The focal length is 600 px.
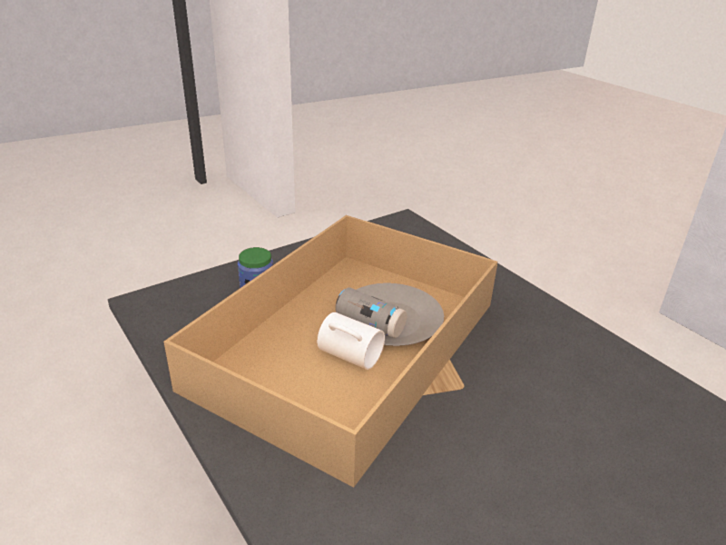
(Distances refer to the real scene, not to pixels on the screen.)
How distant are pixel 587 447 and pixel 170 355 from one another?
753 millimetres

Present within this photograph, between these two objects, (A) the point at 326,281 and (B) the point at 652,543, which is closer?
(B) the point at 652,543

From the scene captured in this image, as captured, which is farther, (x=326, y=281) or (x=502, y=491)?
(x=326, y=281)

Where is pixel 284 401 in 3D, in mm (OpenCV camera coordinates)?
(-125, 205, 955)

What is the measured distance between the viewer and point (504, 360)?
123.6 cm

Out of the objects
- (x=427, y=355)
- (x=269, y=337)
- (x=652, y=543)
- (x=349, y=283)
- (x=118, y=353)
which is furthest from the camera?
(x=118, y=353)

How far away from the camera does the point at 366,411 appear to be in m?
1.099

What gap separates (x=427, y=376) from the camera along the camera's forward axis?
1134mm

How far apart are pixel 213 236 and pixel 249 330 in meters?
1.696

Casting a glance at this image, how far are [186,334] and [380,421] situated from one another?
39.6 cm

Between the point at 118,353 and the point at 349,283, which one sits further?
the point at 118,353

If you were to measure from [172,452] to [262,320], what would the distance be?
0.719 meters

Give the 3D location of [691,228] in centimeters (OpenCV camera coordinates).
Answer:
(122.3, -16.4, 223.5)

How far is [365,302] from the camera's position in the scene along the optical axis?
4.083 ft

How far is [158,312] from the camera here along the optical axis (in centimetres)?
133.7

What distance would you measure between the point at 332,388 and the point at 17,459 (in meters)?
1.156

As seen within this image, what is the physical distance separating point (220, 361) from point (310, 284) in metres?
0.325

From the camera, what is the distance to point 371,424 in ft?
3.100

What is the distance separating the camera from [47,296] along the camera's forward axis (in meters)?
2.423

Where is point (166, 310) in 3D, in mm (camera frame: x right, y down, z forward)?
(-440, 84, 1346)

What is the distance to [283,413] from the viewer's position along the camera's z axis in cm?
97.1

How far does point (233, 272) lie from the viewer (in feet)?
4.871

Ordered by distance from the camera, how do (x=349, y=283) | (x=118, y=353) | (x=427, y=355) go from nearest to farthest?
(x=427, y=355) < (x=349, y=283) < (x=118, y=353)
